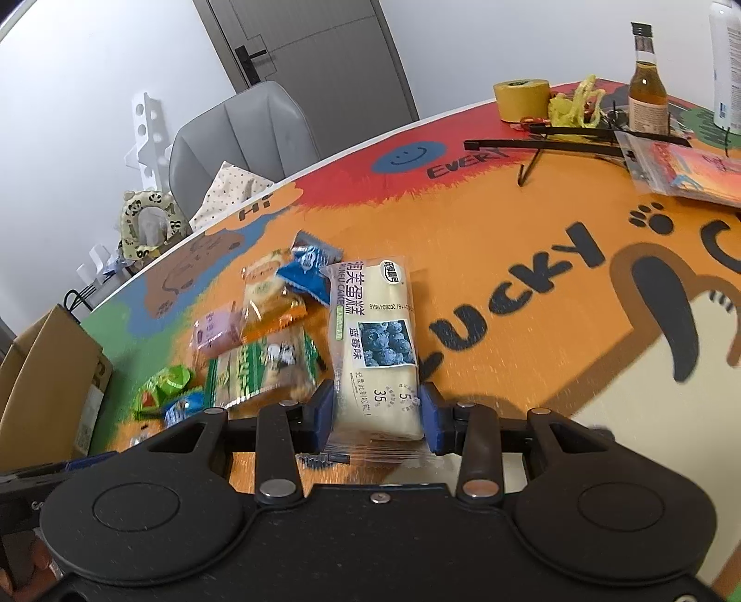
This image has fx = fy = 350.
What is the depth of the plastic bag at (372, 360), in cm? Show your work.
Real size ≈ 3.5 cm
Edge pixels: (332, 361), (416, 360)
Size in the image = √((416 - 332)² + (361 - 360)²) = 84 px
Depth = focal length · real size / size in the image = 350 · 3.5 / 84 = 14.6 cm
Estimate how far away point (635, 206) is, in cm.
21.8
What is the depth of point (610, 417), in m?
0.13
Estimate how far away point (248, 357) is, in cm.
20.5
